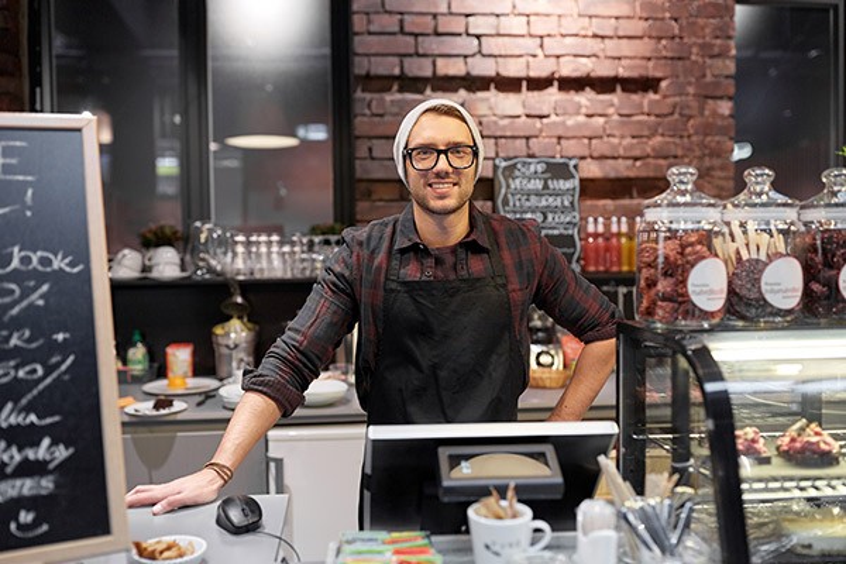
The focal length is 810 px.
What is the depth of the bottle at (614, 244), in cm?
374.6
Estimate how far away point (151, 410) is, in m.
3.06
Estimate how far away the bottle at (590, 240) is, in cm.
375.0
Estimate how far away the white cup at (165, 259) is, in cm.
362.3
